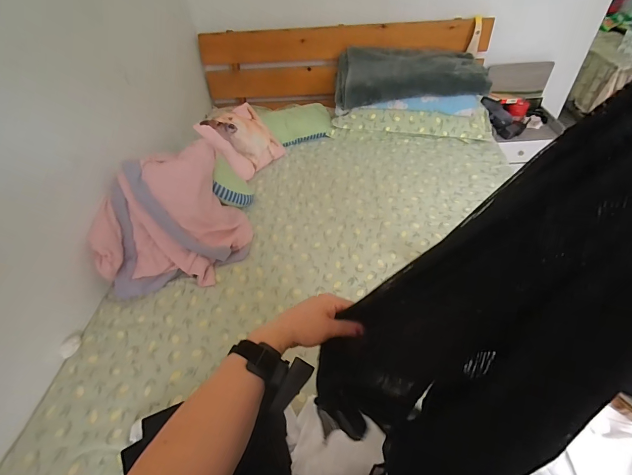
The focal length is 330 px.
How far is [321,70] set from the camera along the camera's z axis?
1.803 metres

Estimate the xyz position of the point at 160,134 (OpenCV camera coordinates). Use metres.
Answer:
(-0.767, -0.508, 1.654)

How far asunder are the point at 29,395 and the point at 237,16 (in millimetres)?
2122

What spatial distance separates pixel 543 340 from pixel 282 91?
189.2 centimetres

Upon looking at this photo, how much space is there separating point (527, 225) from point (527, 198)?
0.021 m

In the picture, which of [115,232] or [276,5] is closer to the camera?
[115,232]

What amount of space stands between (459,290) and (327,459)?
0.496 metres

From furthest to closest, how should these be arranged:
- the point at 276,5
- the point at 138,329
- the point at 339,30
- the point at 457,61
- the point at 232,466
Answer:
the point at 276,5, the point at 339,30, the point at 457,61, the point at 138,329, the point at 232,466

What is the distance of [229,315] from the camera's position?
968mm

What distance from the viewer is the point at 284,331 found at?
0.412 m

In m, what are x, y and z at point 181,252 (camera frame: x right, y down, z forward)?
(-0.432, 0.048, 1.074)

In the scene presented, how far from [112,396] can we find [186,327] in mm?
226

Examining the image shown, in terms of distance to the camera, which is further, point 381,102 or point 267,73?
point 267,73

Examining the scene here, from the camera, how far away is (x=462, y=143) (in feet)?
5.139

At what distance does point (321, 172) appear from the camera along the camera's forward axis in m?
1.463

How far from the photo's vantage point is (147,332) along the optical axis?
944 mm

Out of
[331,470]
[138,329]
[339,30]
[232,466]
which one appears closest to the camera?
[232,466]

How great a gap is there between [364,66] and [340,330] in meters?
1.413

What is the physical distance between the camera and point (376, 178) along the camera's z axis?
1398mm

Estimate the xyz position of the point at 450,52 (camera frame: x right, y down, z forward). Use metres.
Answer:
(0.641, -0.881, 1.594)

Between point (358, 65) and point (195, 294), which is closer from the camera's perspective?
point (195, 294)

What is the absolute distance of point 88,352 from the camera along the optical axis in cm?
91.3

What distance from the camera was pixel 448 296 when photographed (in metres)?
0.339
